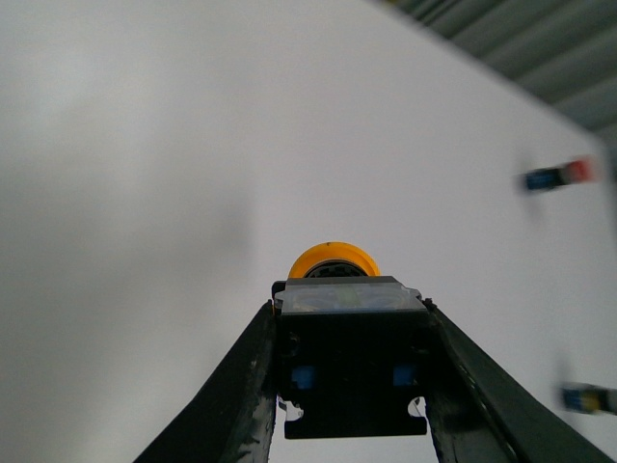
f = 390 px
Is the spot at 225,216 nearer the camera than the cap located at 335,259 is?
No
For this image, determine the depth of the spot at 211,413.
Its depth is about 6.3 cm.
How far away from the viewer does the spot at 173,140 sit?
Roughly 23.3 cm.
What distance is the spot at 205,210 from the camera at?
23.4 cm.
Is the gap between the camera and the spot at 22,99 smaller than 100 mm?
No
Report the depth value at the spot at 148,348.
Approximately 19.7 cm.
